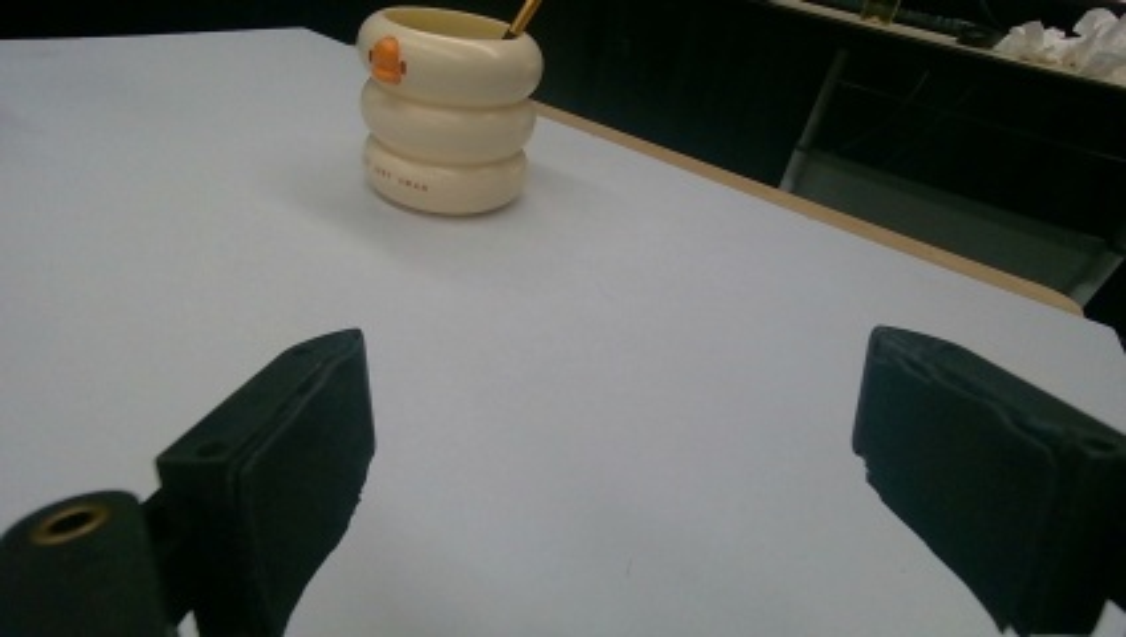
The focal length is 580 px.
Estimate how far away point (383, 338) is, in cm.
24.8
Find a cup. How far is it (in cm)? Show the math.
Position in the image: (447, 112)
Opposite edges: (362, 105), (534, 118)
Size in the image = √((534 − 362)² + (118 − 105)²) = 172 px
True size ≈ 9.7 cm
Distance = focal length × true size ÷ size in the image = 580 × 9.7 ÷ 172 = 32.7 cm
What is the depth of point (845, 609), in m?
0.178
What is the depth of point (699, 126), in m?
1.729
